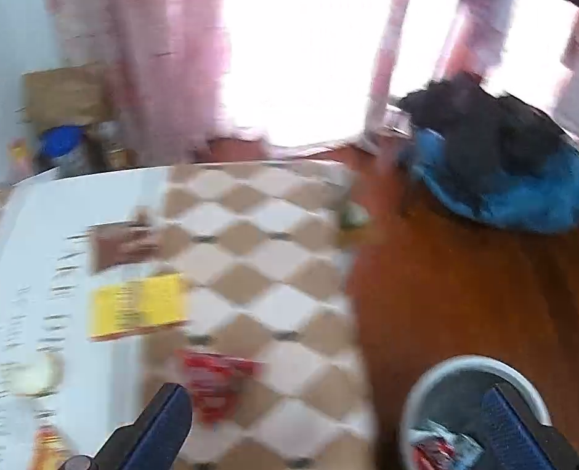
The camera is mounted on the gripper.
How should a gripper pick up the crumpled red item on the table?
Pinch it gently from above.
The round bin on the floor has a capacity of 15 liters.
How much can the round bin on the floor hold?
The round bin can hold 15 liters.
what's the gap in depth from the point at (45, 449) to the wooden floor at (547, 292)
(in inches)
~24.9 in
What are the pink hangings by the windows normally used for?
Blocking light and giving privacy.
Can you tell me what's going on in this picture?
A blurry view from a gripper shows a table with a checkered covering and several small colorful items on it, with a round bin on the reddish-brown floor and curtained windows behind.
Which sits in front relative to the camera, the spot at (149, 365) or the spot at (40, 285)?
The spot at (149, 365)
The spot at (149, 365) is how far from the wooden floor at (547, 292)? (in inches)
~40.1 in
